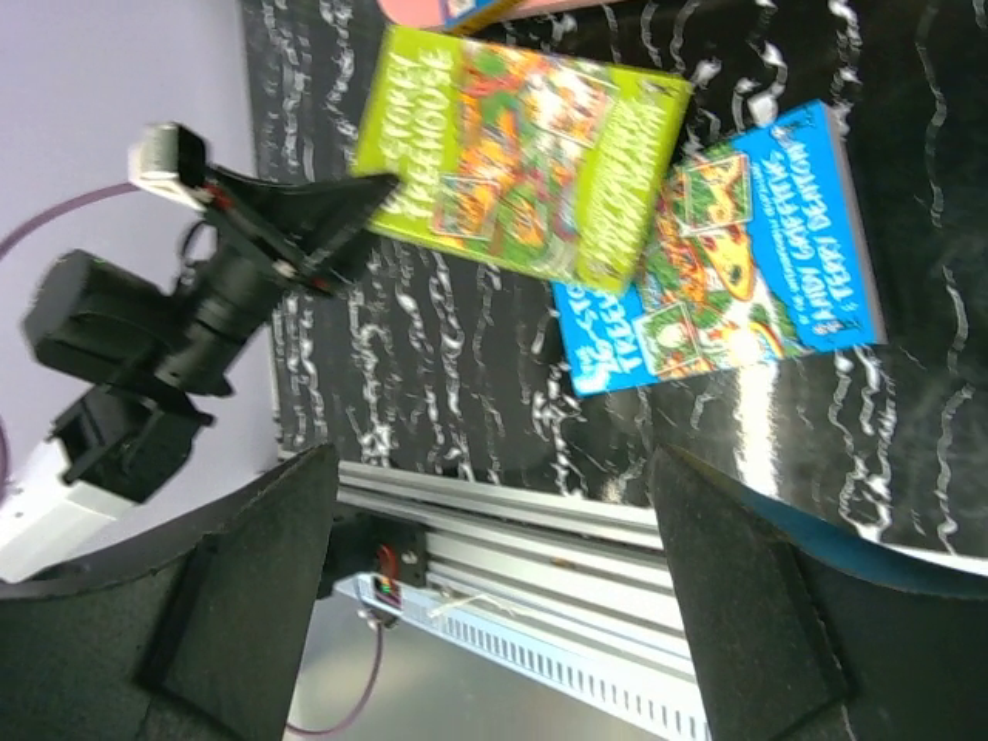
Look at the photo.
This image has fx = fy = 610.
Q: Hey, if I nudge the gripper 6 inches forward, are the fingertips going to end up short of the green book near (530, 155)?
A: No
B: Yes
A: B
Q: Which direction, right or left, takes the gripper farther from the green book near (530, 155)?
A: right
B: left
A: B
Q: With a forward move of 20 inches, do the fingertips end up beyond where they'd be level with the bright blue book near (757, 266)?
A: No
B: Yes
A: B
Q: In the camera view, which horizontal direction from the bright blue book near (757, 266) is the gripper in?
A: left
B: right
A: A
